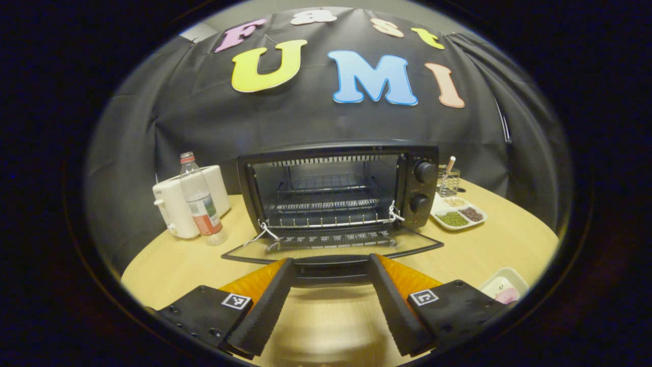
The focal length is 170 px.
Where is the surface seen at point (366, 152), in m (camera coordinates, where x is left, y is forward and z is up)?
(-0.064, 0.247, 0.062)

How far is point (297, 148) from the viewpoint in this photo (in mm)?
247

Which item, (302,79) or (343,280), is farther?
(302,79)

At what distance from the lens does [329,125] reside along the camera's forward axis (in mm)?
581

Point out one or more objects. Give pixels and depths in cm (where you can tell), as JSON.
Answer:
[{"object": "small wire holder", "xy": [447, 179]}, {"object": "black boxy electric oven", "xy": [339, 186], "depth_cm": 47.8}, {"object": "clear plastic bottle", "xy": [200, 200]}, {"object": "oven door", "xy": [334, 248]}, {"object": "white rounded toaster", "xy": [179, 204]}]

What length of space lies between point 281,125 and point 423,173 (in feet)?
1.72

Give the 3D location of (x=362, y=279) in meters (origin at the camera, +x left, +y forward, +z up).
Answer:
(-0.038, 0.141, -0.109)

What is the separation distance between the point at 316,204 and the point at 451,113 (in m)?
0.79

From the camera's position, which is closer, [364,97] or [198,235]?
[198,235]

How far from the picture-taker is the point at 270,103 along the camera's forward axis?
529 millimetres

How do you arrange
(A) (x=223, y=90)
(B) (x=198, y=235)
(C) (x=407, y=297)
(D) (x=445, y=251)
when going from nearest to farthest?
(C) (x=407, y=297) < (D) (x=445, y=251) < (B) (x=198, y=235) < (A) (x=223, y=90)

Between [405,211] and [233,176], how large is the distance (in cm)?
64.4

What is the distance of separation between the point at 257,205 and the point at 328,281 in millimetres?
222

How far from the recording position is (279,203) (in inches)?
15.84

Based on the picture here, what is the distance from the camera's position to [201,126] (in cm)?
51.5

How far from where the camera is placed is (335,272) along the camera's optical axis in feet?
0.50

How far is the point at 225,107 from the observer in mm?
506

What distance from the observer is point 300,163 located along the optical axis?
25.7cm
